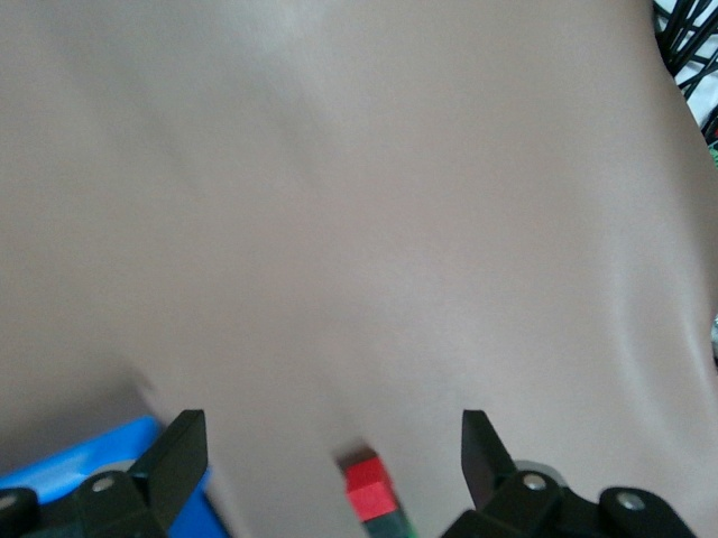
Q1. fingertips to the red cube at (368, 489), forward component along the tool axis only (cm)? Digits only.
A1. 20.8

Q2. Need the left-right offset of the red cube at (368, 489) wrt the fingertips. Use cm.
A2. right 1.6

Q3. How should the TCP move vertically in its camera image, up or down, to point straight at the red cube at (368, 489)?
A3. down

